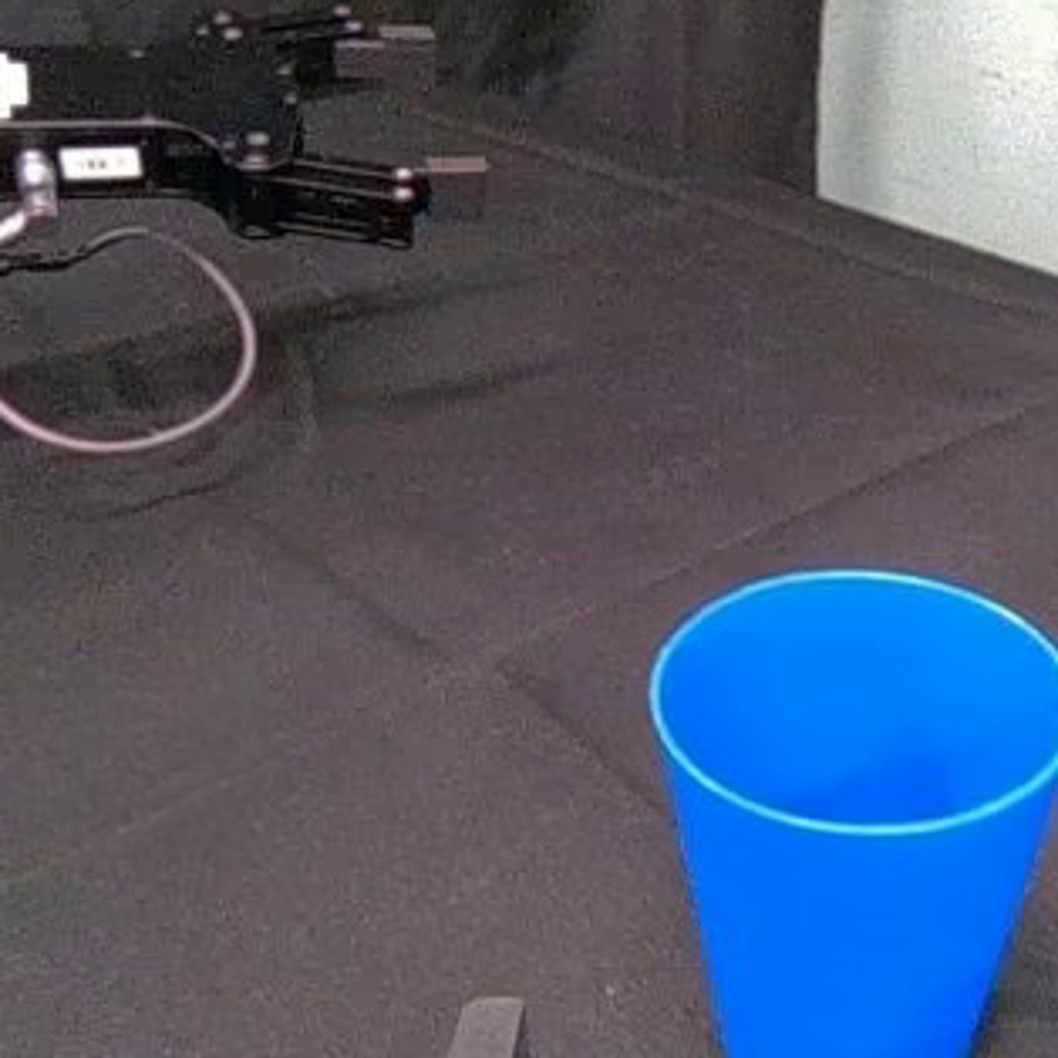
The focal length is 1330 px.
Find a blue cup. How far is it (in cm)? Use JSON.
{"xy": [867, 844], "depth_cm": 17.4}
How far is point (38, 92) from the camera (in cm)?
37.9
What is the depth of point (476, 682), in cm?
33.7
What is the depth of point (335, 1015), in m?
0.25
